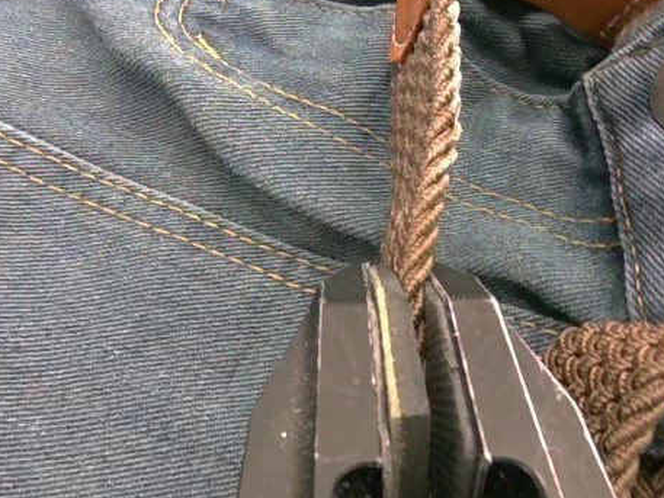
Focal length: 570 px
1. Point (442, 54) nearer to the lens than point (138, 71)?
yes
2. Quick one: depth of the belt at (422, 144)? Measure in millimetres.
85
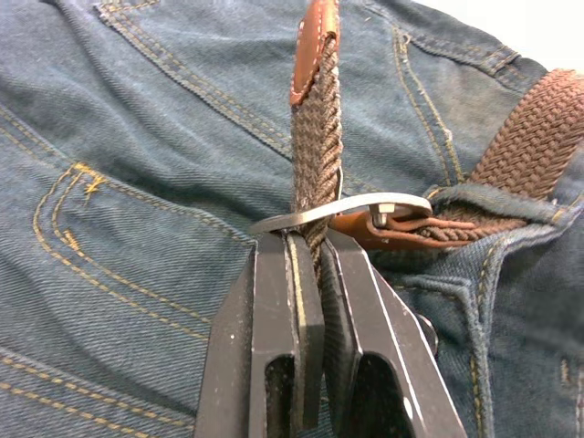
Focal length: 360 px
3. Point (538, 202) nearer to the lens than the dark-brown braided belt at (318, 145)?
no
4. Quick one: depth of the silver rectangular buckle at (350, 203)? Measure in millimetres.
82
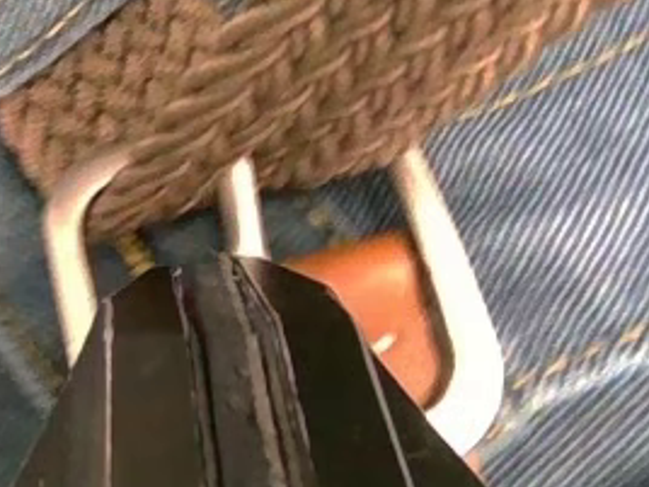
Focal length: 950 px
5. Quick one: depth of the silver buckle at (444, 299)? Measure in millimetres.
94
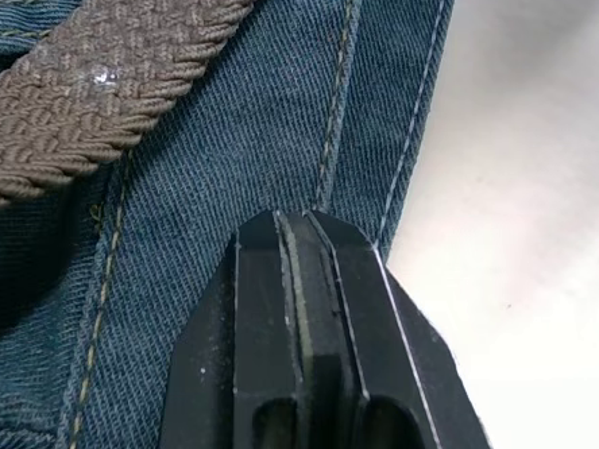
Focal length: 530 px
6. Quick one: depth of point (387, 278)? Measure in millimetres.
71
